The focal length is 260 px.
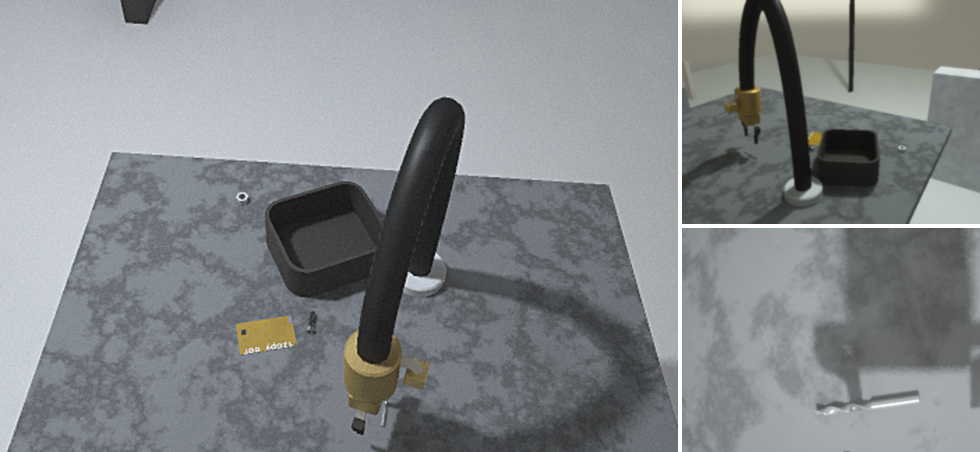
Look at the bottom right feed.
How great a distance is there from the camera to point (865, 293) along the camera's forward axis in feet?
0.470

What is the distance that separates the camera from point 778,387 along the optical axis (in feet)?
0.504

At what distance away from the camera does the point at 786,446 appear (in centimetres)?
15.1

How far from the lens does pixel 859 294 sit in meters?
0.144

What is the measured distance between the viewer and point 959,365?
0.419ft
